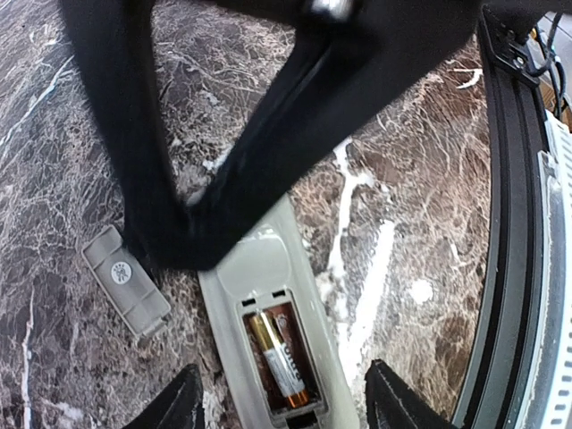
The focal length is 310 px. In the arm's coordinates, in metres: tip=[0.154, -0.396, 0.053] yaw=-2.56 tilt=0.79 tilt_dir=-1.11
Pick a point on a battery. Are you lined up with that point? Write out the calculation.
Battery: at (274, 349)
Where the gripper would land if it went straight down: (279, 369)
Gap right in the picture ≈ -0.002 m
Gap up in the picture ≈ 0.008 m
Picture right, in the arm's axes = (cos(yaw), sin(yaw)) = (cos(-2.56), sin(-2.56)) = (-0.836, -0.549)
Picture up, in the arm's axes = (-sin(yaw), cos(yaw)) = (0.549, -0.836)
Move = gap right × picture right + gap up × picture up = -0.002 × (-0.836, -0.549) + 0.008 × (0.549, -0.836) = (0.006, -0.006) m
Goal = tip + move = (0.154, -0.396) + (0.006, -0.006) = (0.160, -0.402) m
Length of the move = √(0.006² + (-0.006)²) = 0.008 m
Lined up (within 0.02 m)? 0.008 < 0.02, so yes
